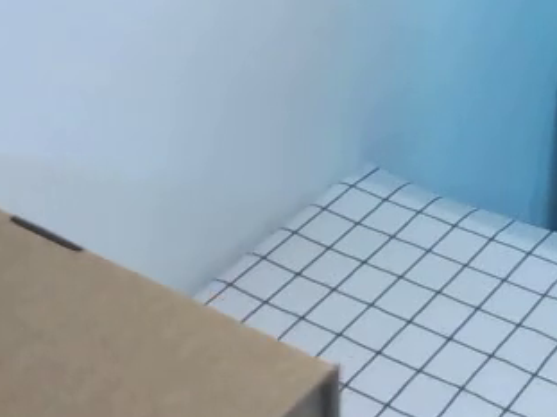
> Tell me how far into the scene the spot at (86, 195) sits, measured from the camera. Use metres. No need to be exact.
0.79 metres
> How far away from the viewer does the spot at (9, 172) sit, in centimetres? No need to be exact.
73 centimetres
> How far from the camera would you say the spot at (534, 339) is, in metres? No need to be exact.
0.86 metres
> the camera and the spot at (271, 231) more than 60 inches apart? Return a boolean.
false
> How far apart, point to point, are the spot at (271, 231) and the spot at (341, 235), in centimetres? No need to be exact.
7 centimetres
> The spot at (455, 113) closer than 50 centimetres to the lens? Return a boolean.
false
